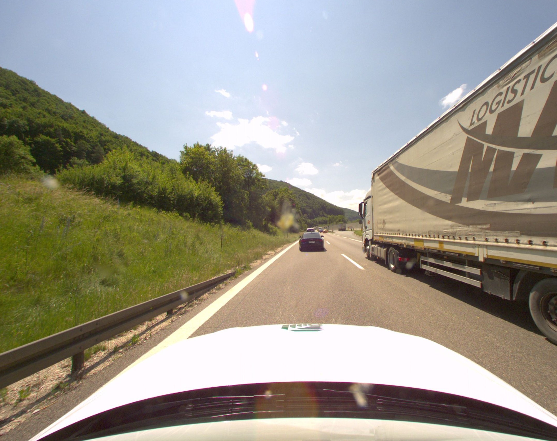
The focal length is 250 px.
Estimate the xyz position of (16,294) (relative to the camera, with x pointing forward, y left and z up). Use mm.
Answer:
(5542, 5288, -1492)

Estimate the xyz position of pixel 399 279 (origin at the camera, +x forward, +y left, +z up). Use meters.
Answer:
(7.29, -3.69, -1.78)

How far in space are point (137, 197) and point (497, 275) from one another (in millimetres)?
26121

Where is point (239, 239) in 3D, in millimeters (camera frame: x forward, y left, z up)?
(26019, 3799, -1906)

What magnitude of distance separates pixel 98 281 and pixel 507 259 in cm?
916

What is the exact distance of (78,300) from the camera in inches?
211

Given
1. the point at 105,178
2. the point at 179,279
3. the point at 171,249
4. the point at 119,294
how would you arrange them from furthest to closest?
the point at 105,178
the point at 171,249
the point at 179,279
the point at 119,294

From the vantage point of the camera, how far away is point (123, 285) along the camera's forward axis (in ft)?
21.4

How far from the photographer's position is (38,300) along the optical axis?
215 inches

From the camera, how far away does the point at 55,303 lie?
5.57 metres

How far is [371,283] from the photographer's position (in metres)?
6.78

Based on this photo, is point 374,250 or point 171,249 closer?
point 374,250

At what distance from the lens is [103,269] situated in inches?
298

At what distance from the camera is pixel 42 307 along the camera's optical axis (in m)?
5.30

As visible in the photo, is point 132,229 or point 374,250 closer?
point 374,250

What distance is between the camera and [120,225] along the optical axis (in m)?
12.5

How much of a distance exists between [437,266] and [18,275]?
10.2m

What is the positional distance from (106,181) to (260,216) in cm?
2678

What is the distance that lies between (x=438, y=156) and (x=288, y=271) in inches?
242

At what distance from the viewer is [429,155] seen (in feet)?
19.5

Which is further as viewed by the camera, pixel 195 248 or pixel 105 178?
pixel 105 178

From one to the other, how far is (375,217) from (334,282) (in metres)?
4.90

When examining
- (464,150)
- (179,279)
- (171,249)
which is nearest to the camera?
(464,150)
